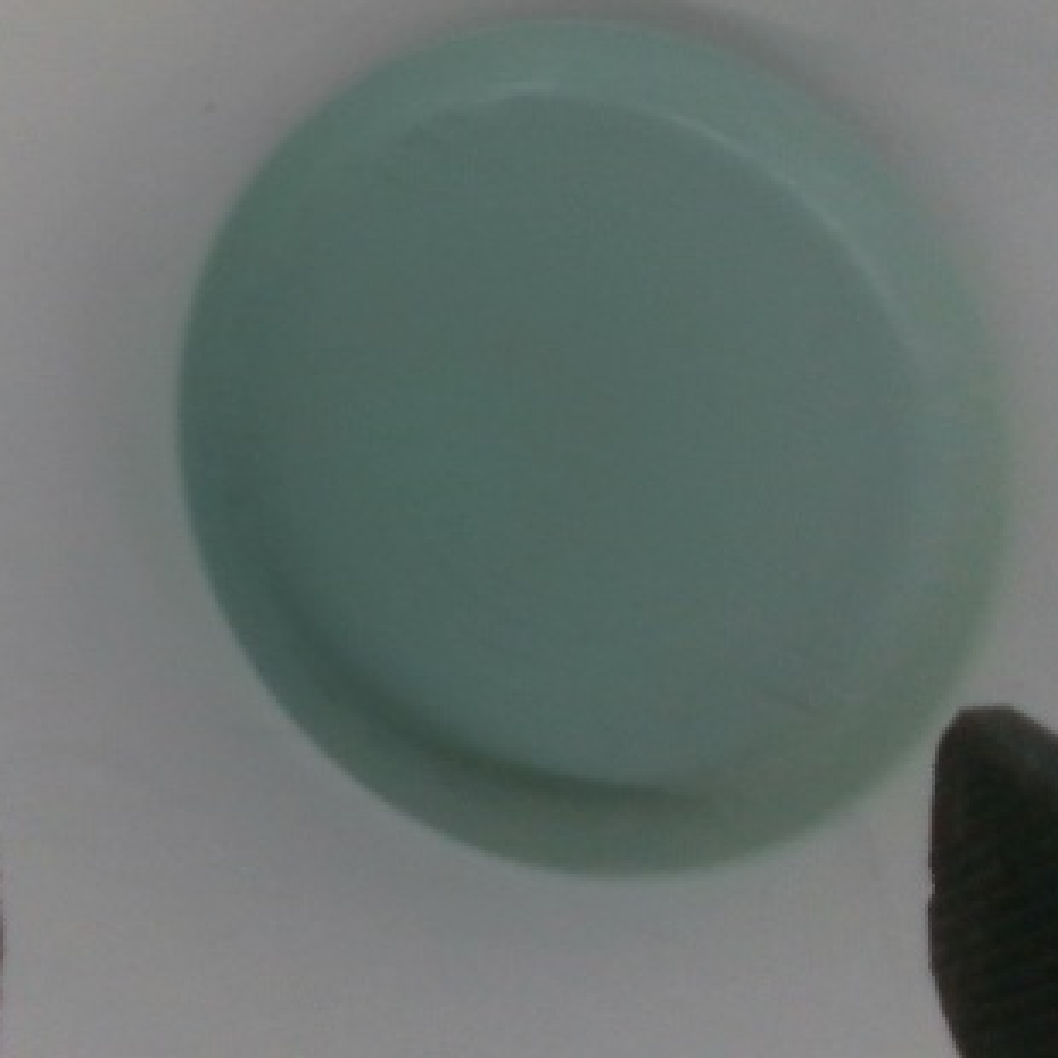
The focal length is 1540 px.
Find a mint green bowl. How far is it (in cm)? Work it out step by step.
Location: (595, 421)
Endpoints: (592, 25), (592, 868)
Span in pixels = 868 - 25 = 843 px
True span: about 20.0 cm
Distance = focal length * true span / span in pixels = 1540 * 20.0 / 843 = 36.5 cm
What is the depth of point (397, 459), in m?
0.345
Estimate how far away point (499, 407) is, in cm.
35.3
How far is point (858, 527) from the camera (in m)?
0.365
